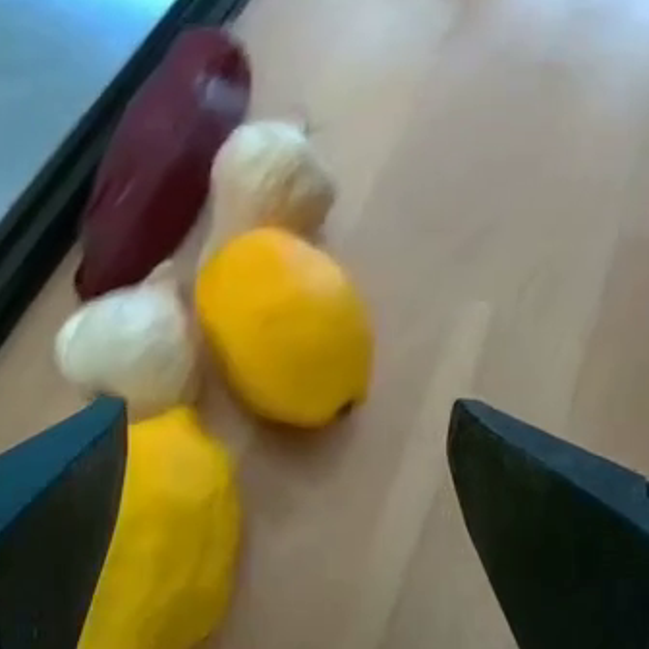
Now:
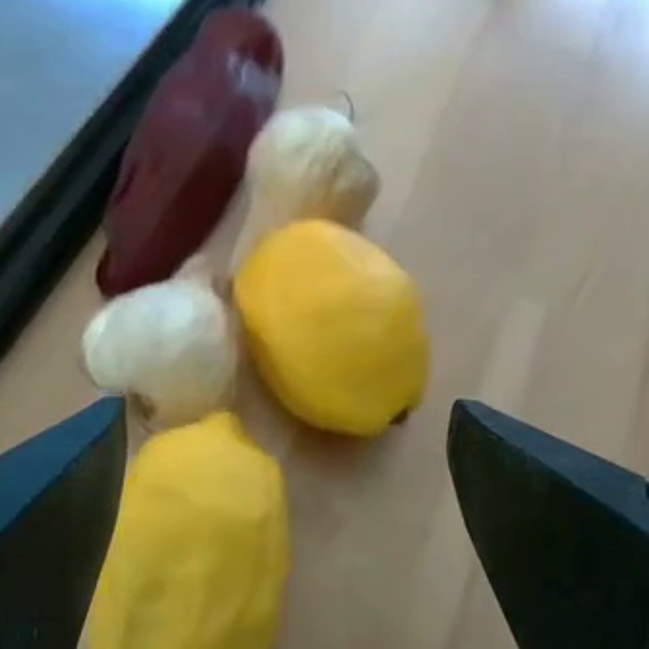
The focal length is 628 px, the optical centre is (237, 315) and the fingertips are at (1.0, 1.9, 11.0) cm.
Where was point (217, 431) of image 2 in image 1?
[174, 424]
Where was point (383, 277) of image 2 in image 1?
[326, 282]
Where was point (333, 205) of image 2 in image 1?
[288, 214]
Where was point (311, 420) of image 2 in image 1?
[266, 413]
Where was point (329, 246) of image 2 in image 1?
[275, 253]
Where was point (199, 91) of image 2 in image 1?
[168, 108]
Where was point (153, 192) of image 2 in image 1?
[124, 203]
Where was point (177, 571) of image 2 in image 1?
[132, 552]
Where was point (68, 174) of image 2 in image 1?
[53, 183]
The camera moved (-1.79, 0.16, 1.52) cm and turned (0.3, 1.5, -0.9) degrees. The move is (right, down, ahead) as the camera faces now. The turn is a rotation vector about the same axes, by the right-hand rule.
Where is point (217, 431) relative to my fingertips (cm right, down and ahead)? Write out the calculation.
Same point in image 1: (174, 424)
Lens distortion: small
Without the rotation = (174, 424) rotated by (-0.3, -1.5, 0.9) degrees = (156, 427)
Parallax in x = 156 - 217 = -61 px
Pixels from centre = 156 - 237 = -81 px
Depth = (focal length * move right - pixels from centre * move ahead) / parallax = (628 * (-1.79) - (-81) * 1.52) / (-61) = (-1124.12 - (-123.12)) / (-61) = -1001 / (-61) = 16.4 cm
Right of the camera = (x - centre x) * depth / focal length = (217 - 237) * 16.4 / 628 = -0.5 cm
Down from the camera = (y - centre y) * depth / focal length = (431 - 315) * 16.4 / 628 = 3.0 cm
From the fingertips = (right, down, depth) - fingertips = (-0.5, 3.0, 16.4) - (1.0, 1.9, 11.0) = (-1.5, 1.1, 5.4) cm
Between the fingers? no
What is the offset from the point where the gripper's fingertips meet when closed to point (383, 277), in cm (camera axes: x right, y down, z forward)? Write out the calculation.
Same point in image 1: (326, 282)
Lens distortion: small
Without the rotation = (326, 282) rotated by (-0.3, -1.5, 0.9) degrees = (310, 287)
Parallax in x = 310 - 383 = -73 px
Pixels from centre = 310 - 237 = 73 px
Depth = (focal length * move right - pixels from centre * move ahead) / parallax = (628 * (-1.79) - 73 * 1.52) / (-73) = (-1124.12 - 110.96) / (-73) = -1235.08 / (-73) = 16.9 cm
Right of the camera = (x - centre x) * depth / focal length = (383 - 237) * 16.9 / 628 = 3.9 cm
Down from the camera = (y - centre y) * depth / focal length = (277 - 315) * 16.9 / 628 = -1.0 cm
From the fingertips = (right, down, depth) - fingertips = (3.9, -1.0, 16.9) - (1.0, 1.9, 11.0) = (2.9, -2.9, 5.9) cm
Between the fingers? no
